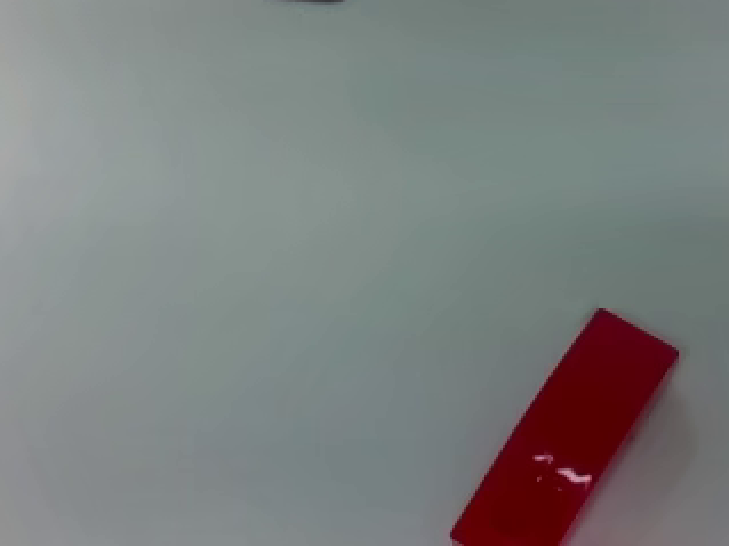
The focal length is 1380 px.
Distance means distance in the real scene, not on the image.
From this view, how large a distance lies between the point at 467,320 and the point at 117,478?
6.4cm

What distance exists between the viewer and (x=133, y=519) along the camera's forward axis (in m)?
0.221

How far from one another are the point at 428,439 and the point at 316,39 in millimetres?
91

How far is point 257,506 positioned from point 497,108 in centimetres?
9.4

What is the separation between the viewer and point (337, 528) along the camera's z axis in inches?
8.66

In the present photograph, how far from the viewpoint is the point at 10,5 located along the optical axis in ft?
0.924

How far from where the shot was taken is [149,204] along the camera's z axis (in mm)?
255

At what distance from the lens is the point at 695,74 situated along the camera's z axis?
27.4 centimetres

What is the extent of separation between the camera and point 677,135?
0.265m

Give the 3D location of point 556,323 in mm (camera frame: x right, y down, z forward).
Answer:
(34, 9, 242)

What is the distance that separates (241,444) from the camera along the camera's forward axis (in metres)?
0.228

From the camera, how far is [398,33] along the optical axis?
0.916ft

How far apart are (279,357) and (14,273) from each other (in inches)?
1.95

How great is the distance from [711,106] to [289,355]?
9.9 centimetres

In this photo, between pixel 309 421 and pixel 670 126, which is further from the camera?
pixel 670 126

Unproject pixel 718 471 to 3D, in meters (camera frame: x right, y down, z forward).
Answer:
(0.058, 0.033, 0.226)

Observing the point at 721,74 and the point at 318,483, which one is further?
the point at 721,74

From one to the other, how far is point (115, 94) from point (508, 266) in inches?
3.29

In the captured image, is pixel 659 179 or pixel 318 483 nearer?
pixel 318 483

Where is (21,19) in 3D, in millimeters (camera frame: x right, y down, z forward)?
(-68, -51, 279)

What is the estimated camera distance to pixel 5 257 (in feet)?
0.814
